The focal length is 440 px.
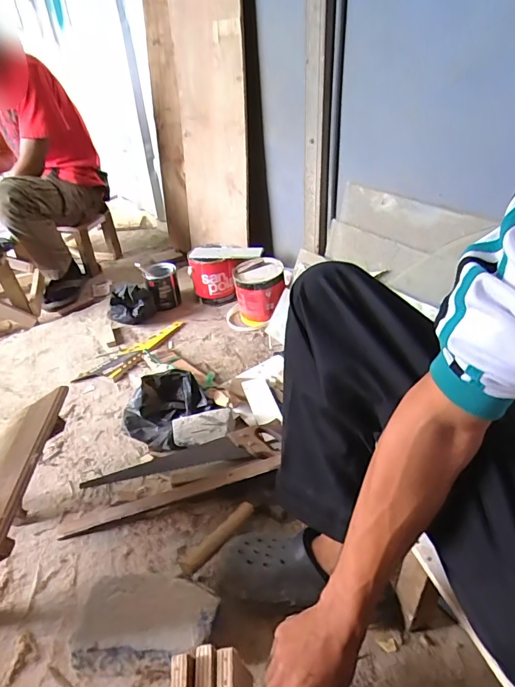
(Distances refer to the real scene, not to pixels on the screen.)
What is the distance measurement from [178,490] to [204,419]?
0.525ft

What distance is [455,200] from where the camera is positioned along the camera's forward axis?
2.986ft

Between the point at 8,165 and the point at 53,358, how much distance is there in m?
0.86

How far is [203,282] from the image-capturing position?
1403 mm

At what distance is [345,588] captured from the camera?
1.495 ft

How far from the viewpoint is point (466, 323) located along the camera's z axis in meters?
0.33

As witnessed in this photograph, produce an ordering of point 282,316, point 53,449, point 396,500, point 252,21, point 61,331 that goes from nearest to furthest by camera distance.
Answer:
point 396,500 → point 53,449 → point 282,316 → point 61,331 → point 252,21

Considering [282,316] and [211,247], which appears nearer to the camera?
[282,316]

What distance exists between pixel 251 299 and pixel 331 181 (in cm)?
39.5

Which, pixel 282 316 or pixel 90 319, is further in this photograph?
pixel 90 319

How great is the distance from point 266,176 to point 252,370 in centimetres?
72.7

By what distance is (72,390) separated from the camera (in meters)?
1.14

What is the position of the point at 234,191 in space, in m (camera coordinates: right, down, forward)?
(-0.077, -0.505, 1.445)

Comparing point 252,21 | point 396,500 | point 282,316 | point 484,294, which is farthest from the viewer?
point 252,21

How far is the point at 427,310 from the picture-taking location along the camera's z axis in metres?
0.99

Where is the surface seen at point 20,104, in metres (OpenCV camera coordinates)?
(-0.667, -0.672, 1.224)

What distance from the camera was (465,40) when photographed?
0.76m

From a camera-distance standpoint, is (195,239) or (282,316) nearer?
(282,316)

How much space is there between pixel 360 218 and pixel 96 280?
3.410 feet

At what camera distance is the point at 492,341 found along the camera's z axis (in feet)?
1.03

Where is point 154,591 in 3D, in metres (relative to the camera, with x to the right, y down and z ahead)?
(-0.157, 0.375, 0.660)

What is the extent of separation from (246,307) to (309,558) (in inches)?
30.73

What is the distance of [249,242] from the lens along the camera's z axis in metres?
1.50
